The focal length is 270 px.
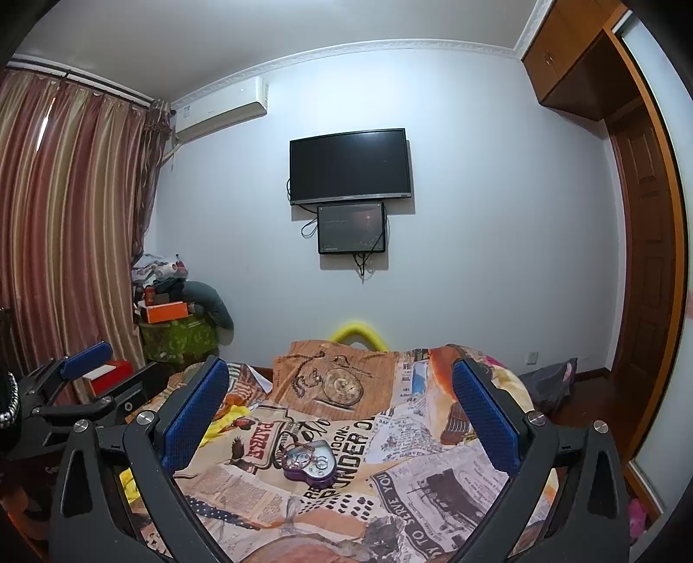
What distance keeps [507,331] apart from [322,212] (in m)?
1.38

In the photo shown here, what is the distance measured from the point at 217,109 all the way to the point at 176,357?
1.80 m

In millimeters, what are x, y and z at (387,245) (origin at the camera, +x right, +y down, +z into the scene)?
(297, -239, 1553)

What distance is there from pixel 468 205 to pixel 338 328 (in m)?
1.11

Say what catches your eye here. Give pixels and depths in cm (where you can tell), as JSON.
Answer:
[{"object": "TV", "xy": [350, 166], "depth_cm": 147.7}, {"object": "bedspread", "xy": [390, 455], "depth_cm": 43.3}, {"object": "wardrobe", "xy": [641, 260]}]

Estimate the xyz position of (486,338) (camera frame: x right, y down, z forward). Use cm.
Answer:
(93.9, 32.9, 148.0)

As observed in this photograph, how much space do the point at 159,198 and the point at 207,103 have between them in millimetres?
936

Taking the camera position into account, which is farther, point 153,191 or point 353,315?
point 153,191

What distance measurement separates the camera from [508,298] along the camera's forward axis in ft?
4.65

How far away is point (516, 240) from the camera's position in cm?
136.3

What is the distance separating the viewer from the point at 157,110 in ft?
5.07

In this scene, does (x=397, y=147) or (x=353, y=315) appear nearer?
(x=397, y=147)

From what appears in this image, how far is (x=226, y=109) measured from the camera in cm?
152.7

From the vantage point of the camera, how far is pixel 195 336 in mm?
1621

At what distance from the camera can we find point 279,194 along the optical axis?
1.67 m

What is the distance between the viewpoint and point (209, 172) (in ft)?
5.82

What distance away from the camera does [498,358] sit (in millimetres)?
1476

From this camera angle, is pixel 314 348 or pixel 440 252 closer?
pixel 314 348
